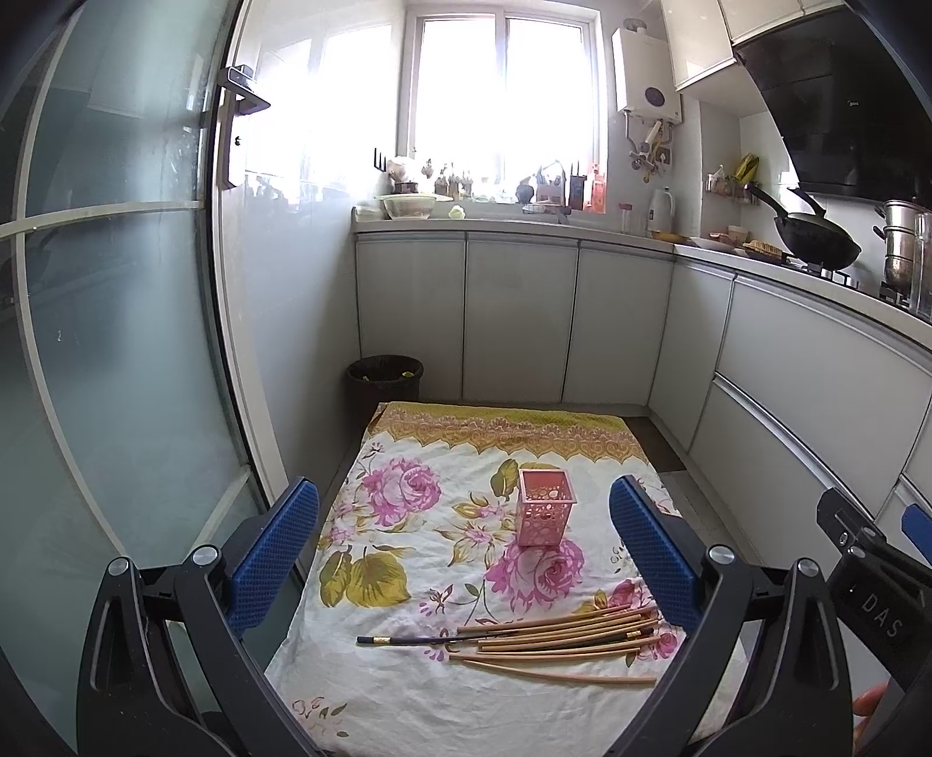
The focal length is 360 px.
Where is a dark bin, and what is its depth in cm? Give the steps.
Pixel: (380, 369)
Edge pixels: (350, 397), (421, 377)
Size in pixels = √((421 - 350)² + (397 - 377)²) = 74 px
True size ≈ 24.1 cm
Depth = focal length × true size / size in pixels = 360 × 24.1 / 74 = 117.2 cm
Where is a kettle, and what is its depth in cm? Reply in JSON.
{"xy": [662, 211], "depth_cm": 145.3}
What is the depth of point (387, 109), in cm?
133.3
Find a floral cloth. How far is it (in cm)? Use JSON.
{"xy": [419, 550], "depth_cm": 49.5}
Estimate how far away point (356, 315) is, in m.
1.271
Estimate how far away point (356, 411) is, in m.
1.165
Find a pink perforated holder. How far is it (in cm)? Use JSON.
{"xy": [539, 522], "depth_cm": 48.6}
